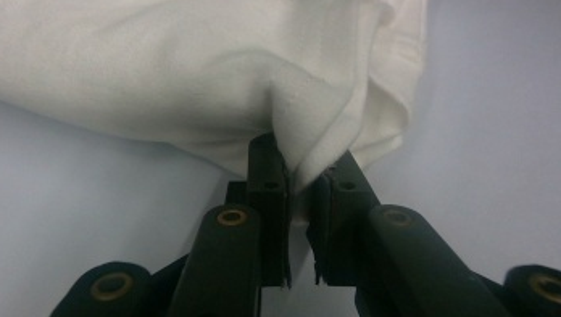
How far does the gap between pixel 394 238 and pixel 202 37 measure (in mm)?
71

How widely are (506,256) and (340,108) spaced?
2.75 inches

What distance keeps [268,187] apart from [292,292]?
0.04m

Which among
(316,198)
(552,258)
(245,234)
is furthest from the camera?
(552,258)

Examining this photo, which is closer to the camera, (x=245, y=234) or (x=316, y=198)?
(x=245, y=234)

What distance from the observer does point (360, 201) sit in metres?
0.08

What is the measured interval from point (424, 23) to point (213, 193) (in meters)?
0.08

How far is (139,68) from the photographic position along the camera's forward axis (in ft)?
0.30

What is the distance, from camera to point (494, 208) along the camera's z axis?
0.11 metres

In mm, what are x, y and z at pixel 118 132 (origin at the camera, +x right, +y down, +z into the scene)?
(-52, -8, 109)

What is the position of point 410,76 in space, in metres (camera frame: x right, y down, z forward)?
(0.037, -0.024, 0.103)

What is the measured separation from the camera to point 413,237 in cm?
6.6

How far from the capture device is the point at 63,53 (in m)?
0.09

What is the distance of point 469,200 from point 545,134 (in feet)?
0.12

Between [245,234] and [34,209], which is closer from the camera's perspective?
[245,234]

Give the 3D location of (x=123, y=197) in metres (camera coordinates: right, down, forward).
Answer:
(-0.052, 0.013, 0.113)

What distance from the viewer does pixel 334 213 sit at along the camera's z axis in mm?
76

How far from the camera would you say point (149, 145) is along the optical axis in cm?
11.5

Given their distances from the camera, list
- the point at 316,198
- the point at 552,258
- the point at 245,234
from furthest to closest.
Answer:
the point at 552,258
the point at 316,198
the point at 245,234

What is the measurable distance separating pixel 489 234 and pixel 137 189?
0.11 meters

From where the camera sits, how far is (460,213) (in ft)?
0.37

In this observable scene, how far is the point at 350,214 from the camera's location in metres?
0.08

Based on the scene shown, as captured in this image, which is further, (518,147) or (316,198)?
(518,147)
